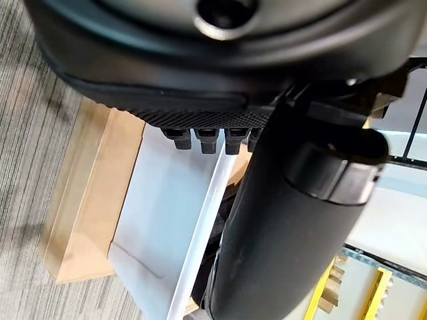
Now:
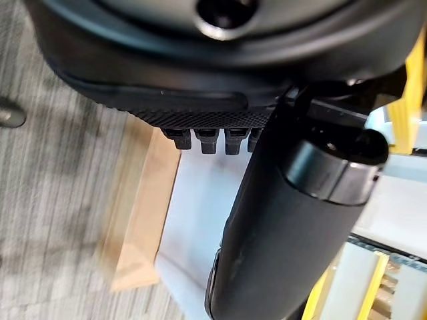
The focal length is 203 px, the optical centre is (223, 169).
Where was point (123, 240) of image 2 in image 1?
[71, 229]
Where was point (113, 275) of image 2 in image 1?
[59, 268]
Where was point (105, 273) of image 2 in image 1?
[50, 266]
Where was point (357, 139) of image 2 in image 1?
on the gripper
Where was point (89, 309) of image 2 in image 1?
[33, 304]
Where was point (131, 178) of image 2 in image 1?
[84, 161]
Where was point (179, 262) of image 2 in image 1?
[134, 251]
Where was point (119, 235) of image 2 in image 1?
[67, 222]
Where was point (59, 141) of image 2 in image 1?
[0, 114]
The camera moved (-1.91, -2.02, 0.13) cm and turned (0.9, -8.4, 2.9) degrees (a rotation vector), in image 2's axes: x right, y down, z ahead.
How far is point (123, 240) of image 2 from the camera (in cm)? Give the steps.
Same point in image 1: (71, 229)
Lens distortion: small
With the camera's turn undone = (71, 229) rotated by (-0.9, 8.4, -2.9) degrees = (115, 233)
Shift in x = 115 − 123 = -8 px, too small to triangulate
Estimated depth ≈ 53.4 cm
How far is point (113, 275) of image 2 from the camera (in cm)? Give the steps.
Same point in image 1: (59, 268)
Lens distortion: small
With the camera's turn undone = (59, 268) rotated by (-0.9, 8.4, -2.9) degrees = (107, 269)
Shift in x = 107 − 113 = -6 px, too small to triangulate
Estimated depth ≈ 53.8 cm
